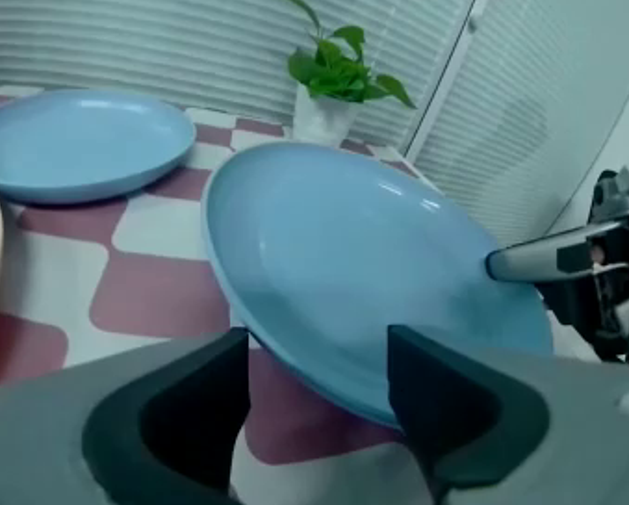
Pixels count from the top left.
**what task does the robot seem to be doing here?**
Lifting or handing over a plate.

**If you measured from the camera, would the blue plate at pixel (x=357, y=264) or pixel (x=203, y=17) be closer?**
the blue plate at pixel (x=357, y=264)

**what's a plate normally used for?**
It's normally used for serving or holding food.

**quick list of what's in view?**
Two blue plates, a green plant in a white pot, a checkered tablecloth, white blinds, this gripper's dark fingers and part of another gripper on the right.

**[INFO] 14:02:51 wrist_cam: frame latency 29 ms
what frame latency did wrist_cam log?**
The wrist_cam frame latency was 29 ms.

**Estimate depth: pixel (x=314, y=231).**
17.5 centimeters

